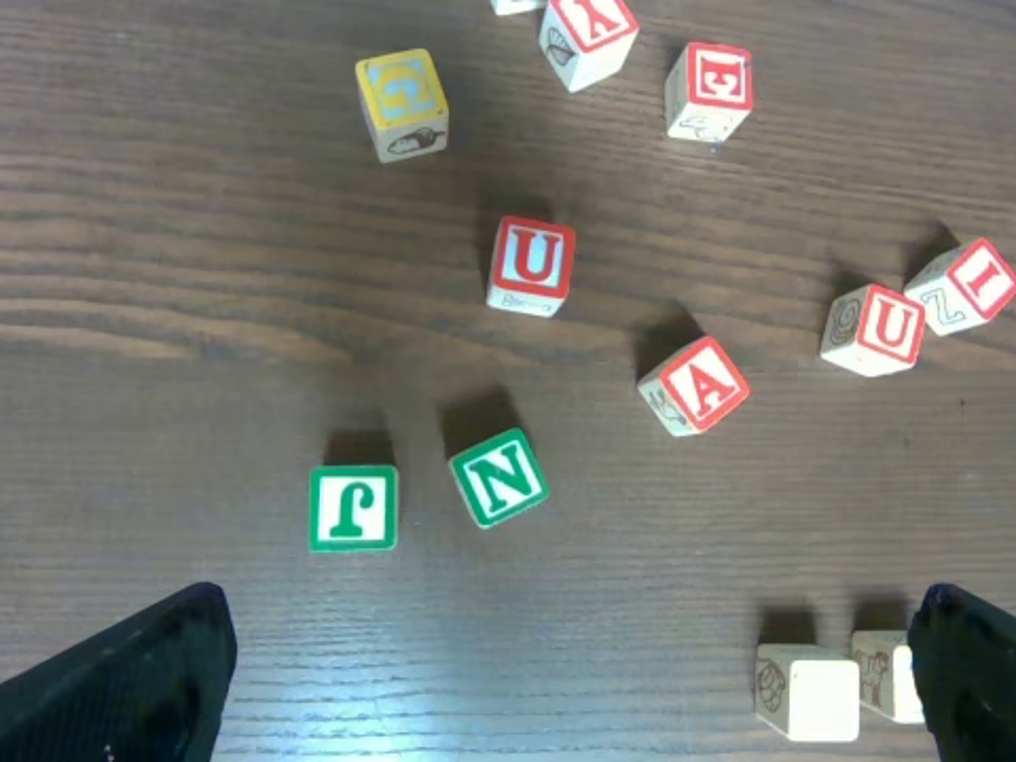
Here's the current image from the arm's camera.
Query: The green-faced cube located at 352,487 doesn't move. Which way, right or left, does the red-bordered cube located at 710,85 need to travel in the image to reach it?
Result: left
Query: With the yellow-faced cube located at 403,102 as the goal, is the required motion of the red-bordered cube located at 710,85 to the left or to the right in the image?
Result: left
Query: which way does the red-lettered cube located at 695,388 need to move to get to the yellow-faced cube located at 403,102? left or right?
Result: left
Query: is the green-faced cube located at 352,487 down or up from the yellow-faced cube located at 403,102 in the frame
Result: down
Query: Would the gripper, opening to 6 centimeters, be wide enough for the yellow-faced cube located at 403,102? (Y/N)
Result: Y
